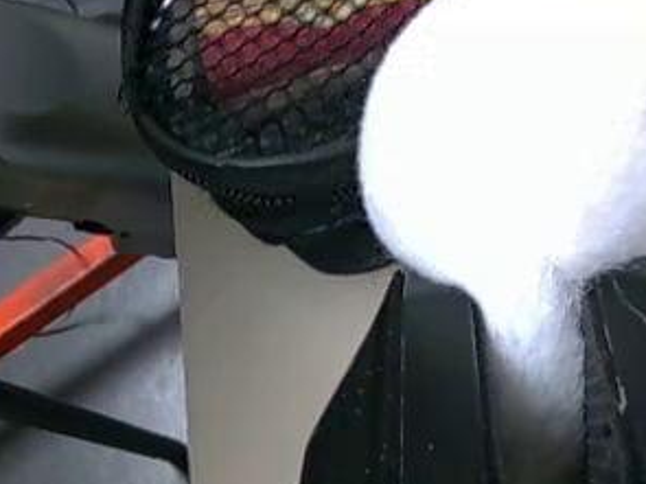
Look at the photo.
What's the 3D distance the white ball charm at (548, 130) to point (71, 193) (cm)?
38.9 centimetres
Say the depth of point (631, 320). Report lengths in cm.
7.1 centimetres
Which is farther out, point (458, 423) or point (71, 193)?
point (71, 193)
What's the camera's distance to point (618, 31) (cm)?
7.7 centimetres
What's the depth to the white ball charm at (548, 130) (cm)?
7.7 centimetres
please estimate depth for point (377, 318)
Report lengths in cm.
7.7 centimetres
